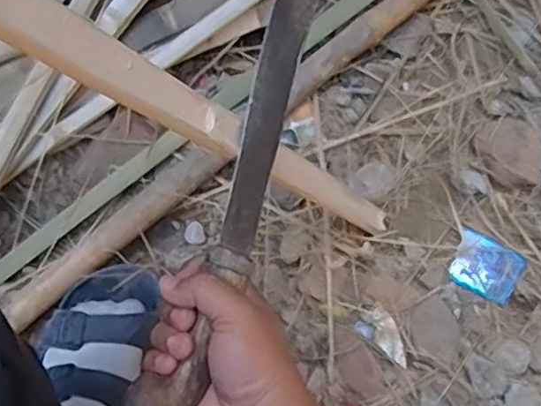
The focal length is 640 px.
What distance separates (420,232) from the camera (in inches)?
28.66

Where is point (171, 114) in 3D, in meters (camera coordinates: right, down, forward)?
(-0.059, -0.053, 0.383)

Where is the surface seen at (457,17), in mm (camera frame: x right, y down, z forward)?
(226, -225, 775)

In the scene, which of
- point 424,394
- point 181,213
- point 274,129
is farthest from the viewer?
point 181,213

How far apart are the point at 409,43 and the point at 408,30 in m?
0.017

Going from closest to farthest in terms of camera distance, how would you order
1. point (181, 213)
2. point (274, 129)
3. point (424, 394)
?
1. point (274, 129)
2. point (424, 394)
3. point (181, 213)

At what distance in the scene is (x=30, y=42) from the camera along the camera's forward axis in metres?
0.297

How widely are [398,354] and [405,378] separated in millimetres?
25

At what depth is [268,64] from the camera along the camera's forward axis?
45.5 centimetres

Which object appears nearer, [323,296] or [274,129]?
[274,129]

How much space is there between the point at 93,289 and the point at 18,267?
0.100 metres

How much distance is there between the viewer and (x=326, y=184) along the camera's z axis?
1.891 ft

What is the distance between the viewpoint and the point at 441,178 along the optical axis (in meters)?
0.734

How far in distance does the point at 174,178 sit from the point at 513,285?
1.270ft

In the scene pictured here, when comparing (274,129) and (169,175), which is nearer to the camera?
(274,129)

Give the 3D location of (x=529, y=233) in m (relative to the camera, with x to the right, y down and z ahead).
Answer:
(0.288, 0.034, 0.716)

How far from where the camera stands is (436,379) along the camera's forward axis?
67.2 cm

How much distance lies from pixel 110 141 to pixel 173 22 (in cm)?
15.4

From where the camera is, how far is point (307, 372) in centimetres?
68.4

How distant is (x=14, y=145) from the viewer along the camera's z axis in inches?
27.04

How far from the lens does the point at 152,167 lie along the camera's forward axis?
74.1 centimetres

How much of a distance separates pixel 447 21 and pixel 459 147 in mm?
158

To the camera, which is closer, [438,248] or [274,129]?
[274,129]
